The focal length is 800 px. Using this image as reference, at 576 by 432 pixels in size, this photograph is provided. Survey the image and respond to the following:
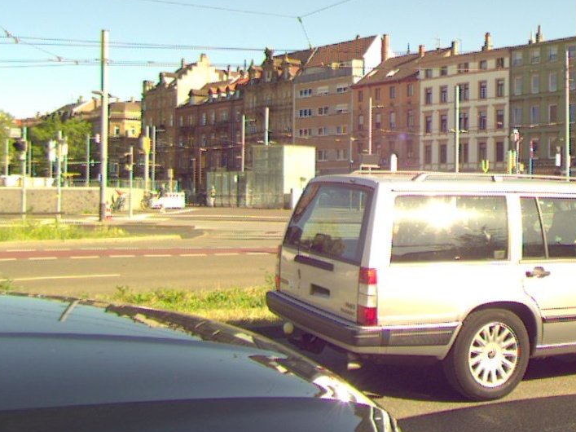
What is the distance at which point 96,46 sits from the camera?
32.4 meters

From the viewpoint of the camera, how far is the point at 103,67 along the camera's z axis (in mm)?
32615

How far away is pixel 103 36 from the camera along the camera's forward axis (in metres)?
32.5

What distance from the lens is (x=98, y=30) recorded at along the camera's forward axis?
32408mm
